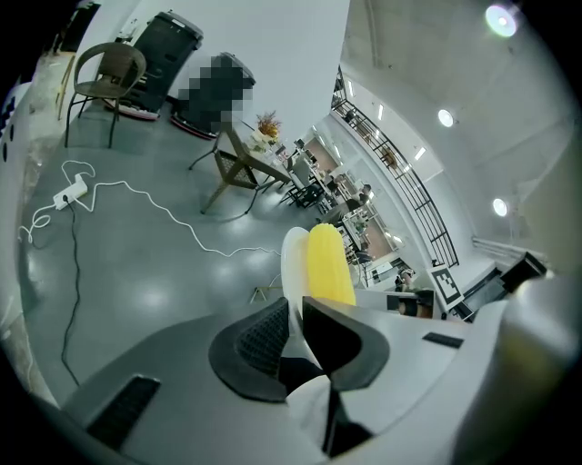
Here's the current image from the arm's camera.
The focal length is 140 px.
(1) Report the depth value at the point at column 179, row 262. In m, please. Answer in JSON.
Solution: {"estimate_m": 0.71}
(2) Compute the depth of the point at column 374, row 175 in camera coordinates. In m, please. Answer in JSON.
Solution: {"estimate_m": 4.39}
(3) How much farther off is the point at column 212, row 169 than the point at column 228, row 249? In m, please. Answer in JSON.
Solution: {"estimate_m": 0.30}
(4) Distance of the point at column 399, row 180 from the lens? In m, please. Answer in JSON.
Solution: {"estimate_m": 4.11}
